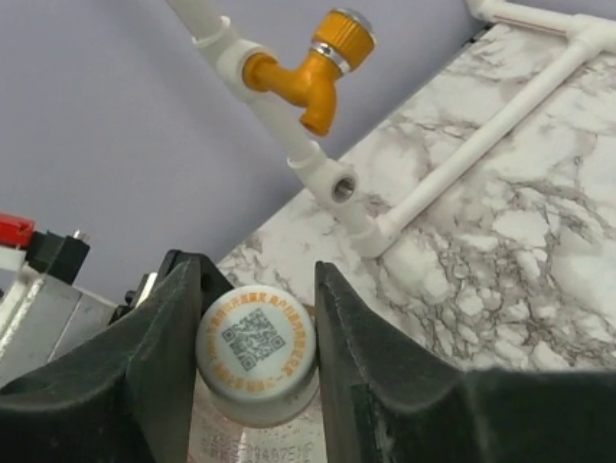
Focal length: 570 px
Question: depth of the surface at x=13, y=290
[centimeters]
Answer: About 16.5 centimeters

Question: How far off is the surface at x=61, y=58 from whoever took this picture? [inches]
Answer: About 22.3 inches

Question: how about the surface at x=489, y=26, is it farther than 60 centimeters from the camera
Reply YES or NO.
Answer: YES

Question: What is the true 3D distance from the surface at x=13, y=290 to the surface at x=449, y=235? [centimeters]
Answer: About 51.1 centimeters

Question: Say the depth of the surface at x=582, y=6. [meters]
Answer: About 0.674 meters

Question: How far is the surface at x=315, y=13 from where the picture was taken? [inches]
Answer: About 27.0 inches

